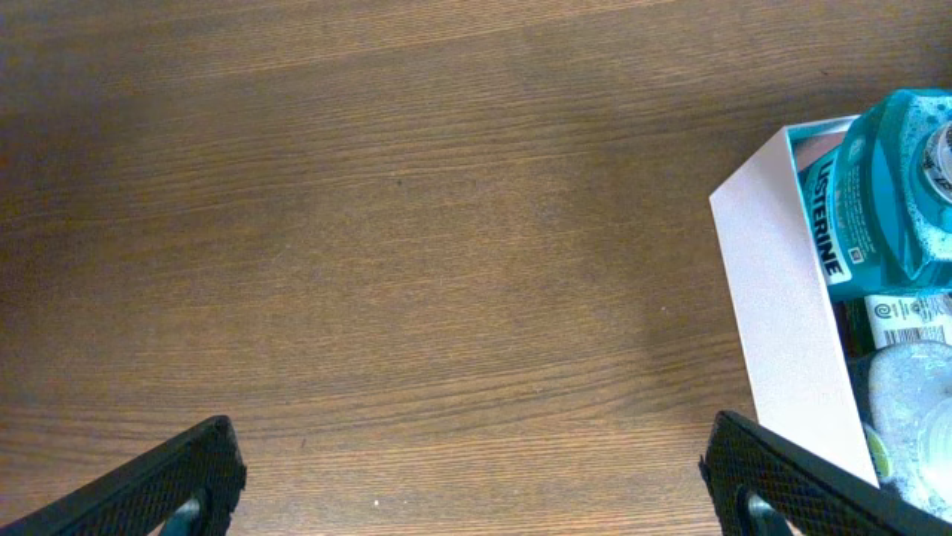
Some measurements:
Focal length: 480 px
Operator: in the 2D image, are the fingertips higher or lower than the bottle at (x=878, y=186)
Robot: lower
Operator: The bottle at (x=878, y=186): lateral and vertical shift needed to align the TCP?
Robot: right 151mm, up 21mm
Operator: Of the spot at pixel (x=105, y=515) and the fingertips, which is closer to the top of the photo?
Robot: the fingertips
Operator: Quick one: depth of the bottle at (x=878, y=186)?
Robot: 179mm
